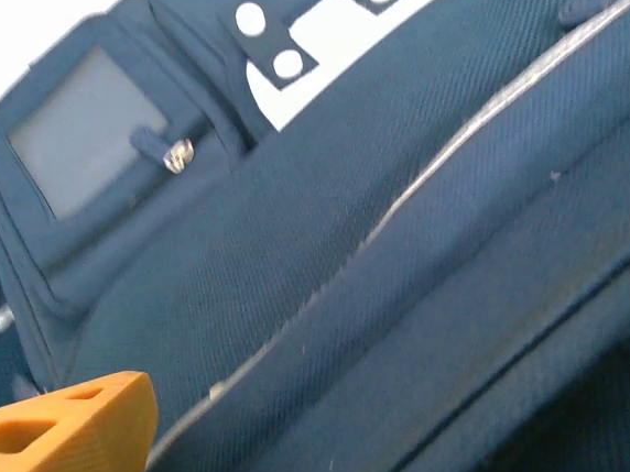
Seen from the camera, which is farther off, the spot at 618,61 or the spot at 87,259?
spot at 87,259
Seen from the camera, which is farther off, the spot at 360,40 or the spot at 136,84?
spot at 136,84
So how far away from us is the spot at 137,201 in this picture (centimetres)?
20.4
Could you estimate how far the spot at 161,75 is from the camera (centimetres)?
22.1
distance from camera to the spot at 198,135 (centimetres)?
20.4
Determine the distance from the spot at 137,201 to the spot at 618,61. Report lengths in centimetres.
19.0
Report the point-to-point distance between the spot at 136,84 and the spot at 87,259. Report lengths in centimetres.
9.6
